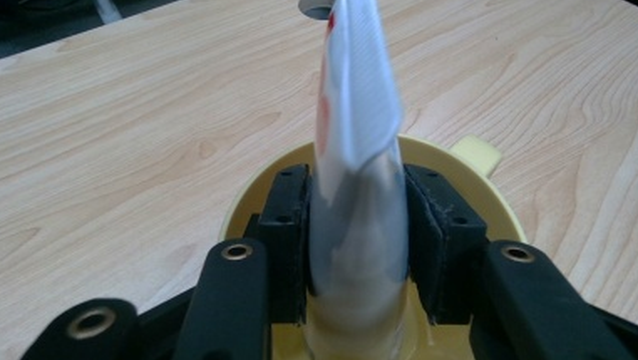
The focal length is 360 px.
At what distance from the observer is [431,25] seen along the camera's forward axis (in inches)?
12.77

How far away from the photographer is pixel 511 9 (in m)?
0.341

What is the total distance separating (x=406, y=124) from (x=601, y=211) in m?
0.132

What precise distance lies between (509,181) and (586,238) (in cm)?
5.2

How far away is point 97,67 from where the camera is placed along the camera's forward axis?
0.936 feet

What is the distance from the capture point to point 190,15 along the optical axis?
1.068ft

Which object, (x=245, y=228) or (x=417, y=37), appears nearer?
(x=245, y=228)

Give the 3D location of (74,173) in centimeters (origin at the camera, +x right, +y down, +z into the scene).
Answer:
(-15.6, -0.4, 23.1)

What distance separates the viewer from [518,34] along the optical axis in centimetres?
32.0

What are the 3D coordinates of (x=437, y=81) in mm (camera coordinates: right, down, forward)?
(94, -78, 284)

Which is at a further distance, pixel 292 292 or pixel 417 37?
pixel 417 37

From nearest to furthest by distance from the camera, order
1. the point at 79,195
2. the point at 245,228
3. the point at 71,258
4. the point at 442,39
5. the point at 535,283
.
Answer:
1. the point at 535,283
2. the point at 245,228
3. the point at 71,258
4. the point at 79,195
5. the point at 442,39

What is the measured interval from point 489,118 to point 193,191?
0.212m

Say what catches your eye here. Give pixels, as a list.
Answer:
- white packet (357,139)

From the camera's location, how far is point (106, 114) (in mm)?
259

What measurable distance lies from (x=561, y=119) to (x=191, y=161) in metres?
0.265

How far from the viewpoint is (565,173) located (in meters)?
0.238

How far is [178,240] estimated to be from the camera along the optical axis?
0.681ft
